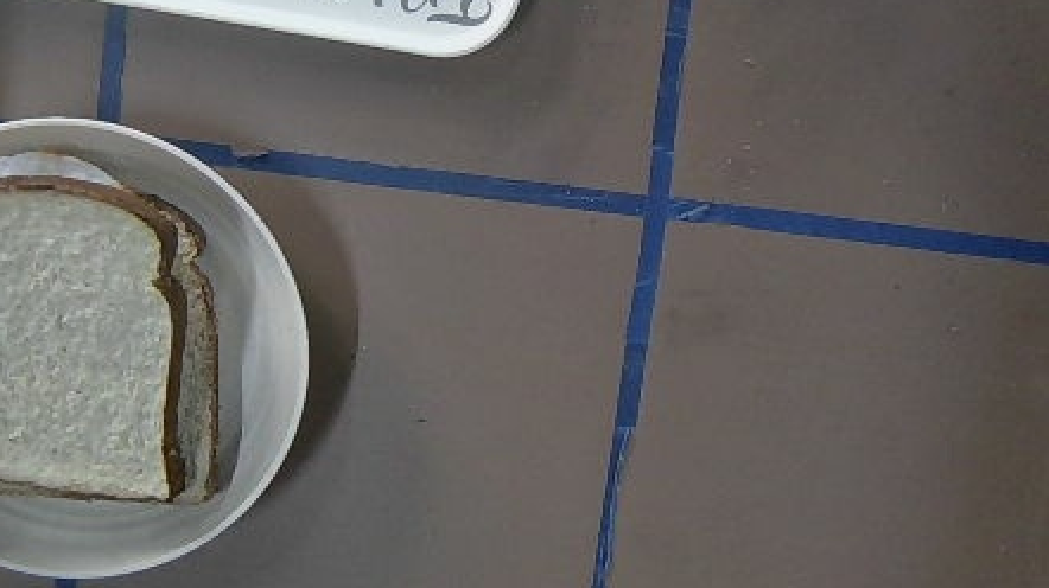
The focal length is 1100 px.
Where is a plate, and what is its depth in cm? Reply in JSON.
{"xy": [29, 534], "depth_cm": 48.9}
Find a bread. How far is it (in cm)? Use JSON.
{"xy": [67, 340], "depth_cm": 45.1}
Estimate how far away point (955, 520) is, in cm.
50.6
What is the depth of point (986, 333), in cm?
49.8
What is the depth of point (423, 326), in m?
0.493
